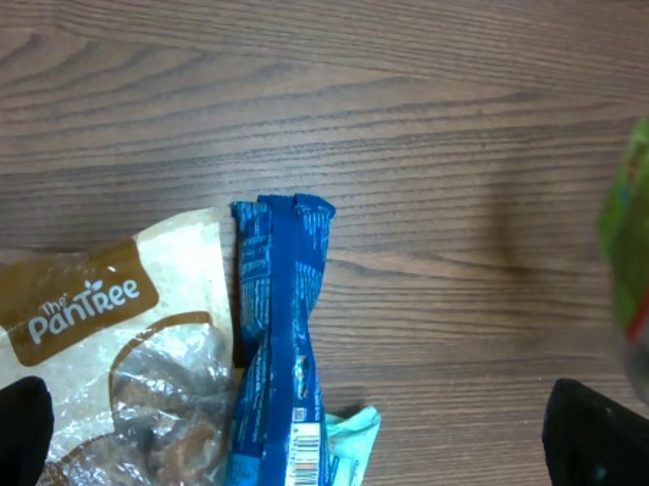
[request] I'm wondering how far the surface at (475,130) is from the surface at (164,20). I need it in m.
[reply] Just about 0.218 metres.
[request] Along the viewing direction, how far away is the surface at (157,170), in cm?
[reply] Around 26.7 centimetres.
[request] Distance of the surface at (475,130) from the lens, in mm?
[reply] Approximately 336 millimetres.
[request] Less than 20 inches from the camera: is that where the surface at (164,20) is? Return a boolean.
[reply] true
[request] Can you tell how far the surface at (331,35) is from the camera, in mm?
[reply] About 306 millimetres from the camera.
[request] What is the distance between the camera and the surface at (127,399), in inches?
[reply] Looks like 8.8 inches.
